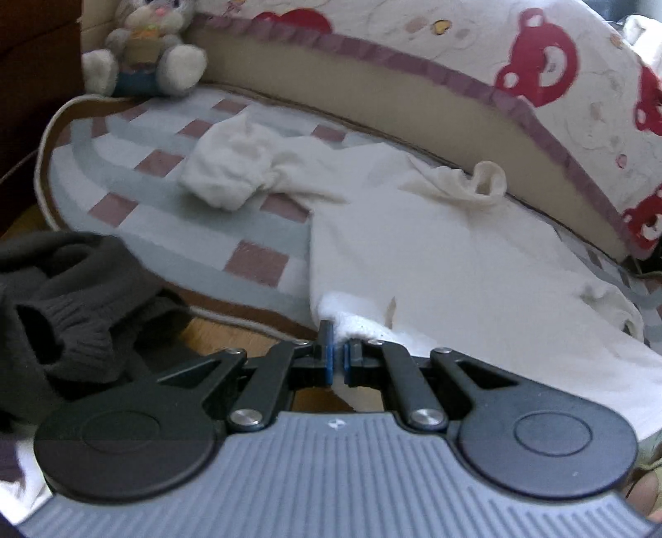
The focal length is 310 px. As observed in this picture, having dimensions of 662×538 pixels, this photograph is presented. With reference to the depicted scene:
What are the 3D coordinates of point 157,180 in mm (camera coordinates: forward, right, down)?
(404, -272, -118)

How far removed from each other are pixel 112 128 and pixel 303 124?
41.3 centimetres

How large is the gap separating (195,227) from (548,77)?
75.4 centimetres

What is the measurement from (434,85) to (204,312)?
0.632 metres

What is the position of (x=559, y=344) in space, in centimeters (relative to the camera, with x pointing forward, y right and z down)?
(37.6, 35.1, 13.5)

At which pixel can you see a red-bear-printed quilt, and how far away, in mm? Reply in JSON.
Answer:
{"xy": [475, 54], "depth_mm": 502}

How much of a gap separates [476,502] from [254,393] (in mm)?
55

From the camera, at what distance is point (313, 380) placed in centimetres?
9.5

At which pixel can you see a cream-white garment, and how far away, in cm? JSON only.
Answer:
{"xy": [434, 247], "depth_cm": 44.7}

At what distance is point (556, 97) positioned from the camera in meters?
0.496

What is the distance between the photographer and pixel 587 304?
467mm

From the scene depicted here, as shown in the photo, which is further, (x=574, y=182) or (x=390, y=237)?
(x=574, y=182)

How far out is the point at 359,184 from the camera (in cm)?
48.4

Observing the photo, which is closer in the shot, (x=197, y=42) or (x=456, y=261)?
(x=456, y=261)

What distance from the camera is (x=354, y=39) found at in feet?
1.801

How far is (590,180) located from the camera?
584 millimetres

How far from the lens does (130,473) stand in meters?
0.037

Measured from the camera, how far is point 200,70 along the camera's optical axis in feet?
1.844

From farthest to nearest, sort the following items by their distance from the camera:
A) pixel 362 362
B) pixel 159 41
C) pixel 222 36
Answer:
1. pixel 222 36
2. pixel 159 41
3. pixel 362 362

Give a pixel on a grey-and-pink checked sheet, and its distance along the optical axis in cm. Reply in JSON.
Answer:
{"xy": [136, 206], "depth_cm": 36.2}
